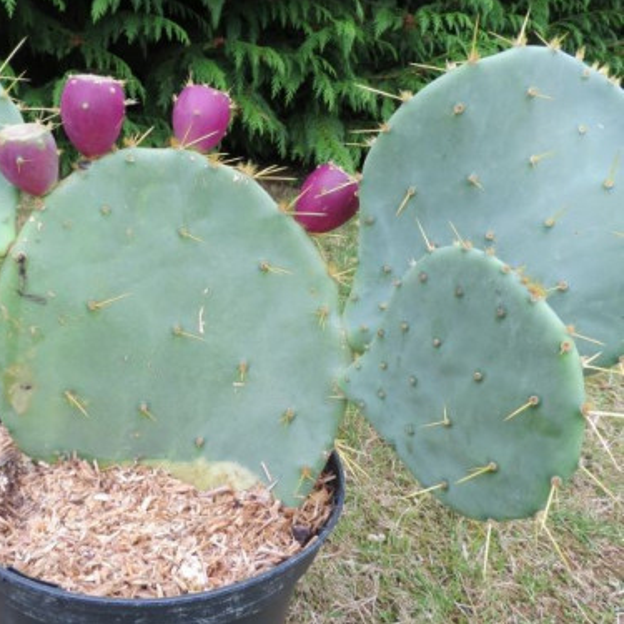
Question: How far is the point at column 255, row 336 from me, looking through this camera in millimeters? Digits only.
Answer: 788

Question: If I'm looking through this camera, how far away is the prickly pear cactus near column 170, row 325 in millimeters? Digits only.
Answer: 794

Question: I'd like the distance from the camera to the magenta cactus fruit near column 92, row 112. Measure in millimeters. Digits only.
Answer: 759

Question: the camera and the cactus plant near column 258, row 295 more than 1300 mm apart? Answer yes or no.
Answer: No

Question: Taking 1900 mm as the threshold, is the point at column 105, row 312 beyond it from the camera? Answer yes or no.
Answer: No

Question: What distance is the point at column 456, row 321 from the camera at in millimeters? Digits only.
Answer: 679

Question: I need to know: is the point at column 180, row 373 over 400 mm from the camera? Answer yes or no.
Answer: Yes

